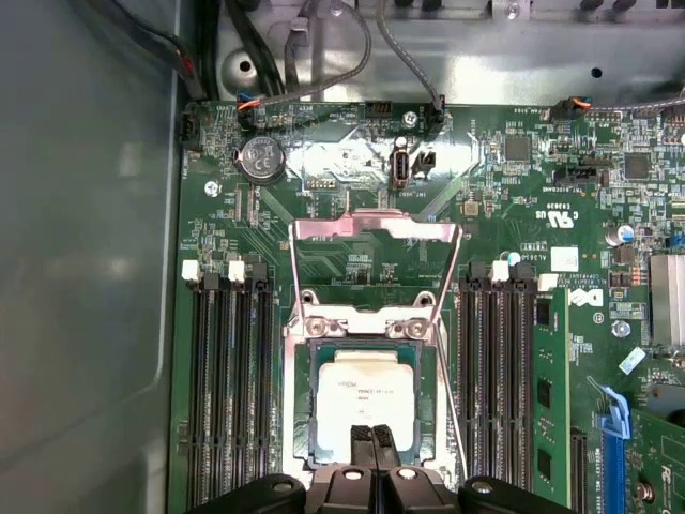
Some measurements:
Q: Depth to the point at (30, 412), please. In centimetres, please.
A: Maybe 11.3 centimetres.
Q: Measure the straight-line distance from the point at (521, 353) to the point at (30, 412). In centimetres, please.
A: Straight line: 18.5 centimetres.
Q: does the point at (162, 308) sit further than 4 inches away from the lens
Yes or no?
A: yes
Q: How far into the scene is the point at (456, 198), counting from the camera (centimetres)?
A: Roughly 20.3 centimetres.
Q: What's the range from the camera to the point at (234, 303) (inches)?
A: Estimated at 7.7 inches.
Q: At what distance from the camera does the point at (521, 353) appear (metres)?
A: Estimated at 0.193 metres.
